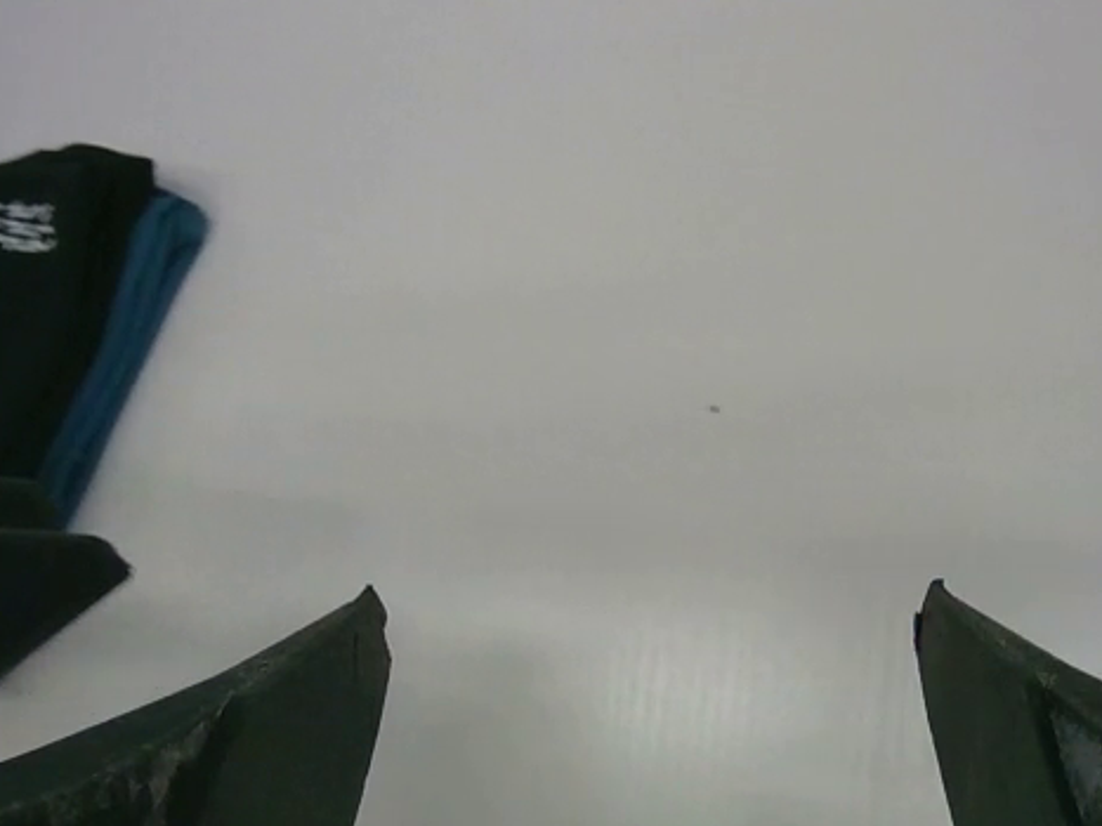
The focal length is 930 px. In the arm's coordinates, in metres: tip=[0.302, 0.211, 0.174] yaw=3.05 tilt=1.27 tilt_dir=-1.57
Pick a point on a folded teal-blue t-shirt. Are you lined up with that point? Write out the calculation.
Folded teal-blue t-shirt: at (135, 333)
Going straight down, the gripper lands at: (809, 743)
Offset right in the image ≈ -0.287 m
Offset up in the image ≈ 0.190 m
Image right, in the arm's axes = (cos(yaw), sin(yaw)) = (cos(3.05), sin(3.05)) = (-0.996, 0.091)
Image up, in the arm's axes = (-sin(yaw), cos(yaw)) = (-0.091, -0.996)
Move = offset right × image right + offset up × image up = -0.287 × (-0.996, 0.091) + 0.190 × (-0.091, -0.996) = (0.269, -0.215) m
Target = tip + move = (0.302, 0.211) + (0.269, -0.215) = (0.571, -0.004) m
Length of the move = √(0.269² + (-0.215)²) = 0.344 m
Lined up (within 0.02 m)? 0.344 ≥ 0.02, so no
